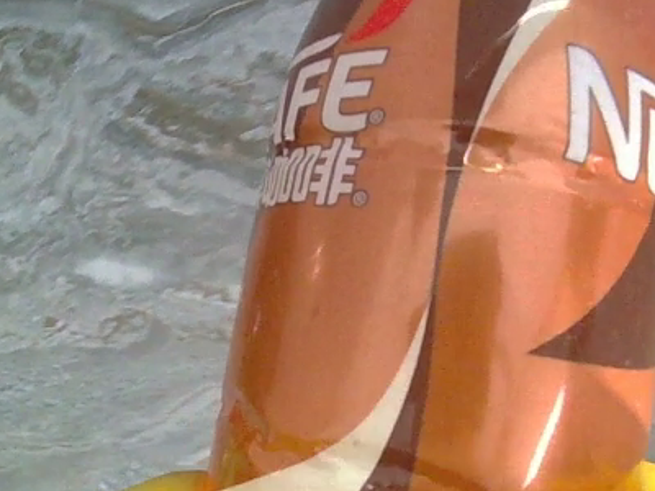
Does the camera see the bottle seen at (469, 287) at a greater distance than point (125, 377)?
No
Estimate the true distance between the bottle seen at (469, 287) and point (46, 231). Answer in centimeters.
27.7 centimeters
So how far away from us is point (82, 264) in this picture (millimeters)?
298 millimeters
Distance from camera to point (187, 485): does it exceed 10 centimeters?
No
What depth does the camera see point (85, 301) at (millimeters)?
292 millimeters
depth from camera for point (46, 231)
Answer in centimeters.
30.1 centimeters
